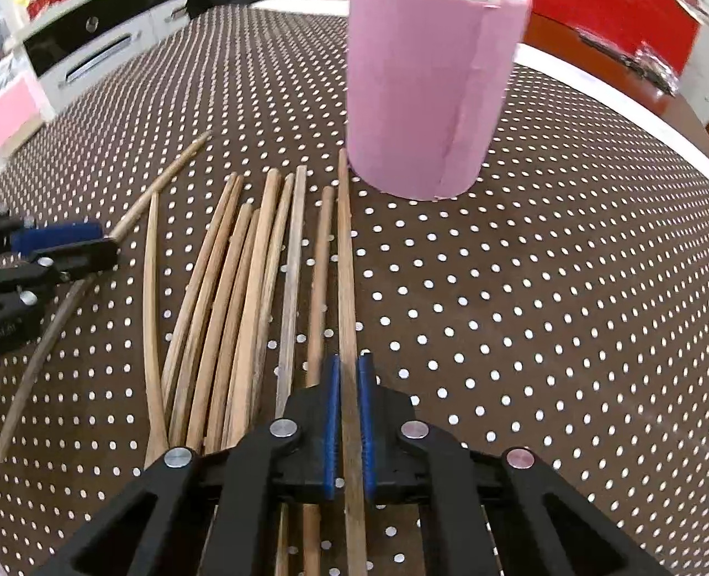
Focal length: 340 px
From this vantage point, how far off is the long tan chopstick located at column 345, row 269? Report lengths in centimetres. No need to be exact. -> Around 15 cm.
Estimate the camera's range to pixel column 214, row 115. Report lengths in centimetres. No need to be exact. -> Around 22 cm.
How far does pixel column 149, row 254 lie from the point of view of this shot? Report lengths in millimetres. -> Around 152 mm.
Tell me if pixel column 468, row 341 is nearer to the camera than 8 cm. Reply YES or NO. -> NO.
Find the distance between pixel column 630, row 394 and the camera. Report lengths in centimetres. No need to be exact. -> Around 12 cm.
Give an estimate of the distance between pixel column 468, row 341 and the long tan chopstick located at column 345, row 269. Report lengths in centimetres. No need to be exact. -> Around 6 cm.
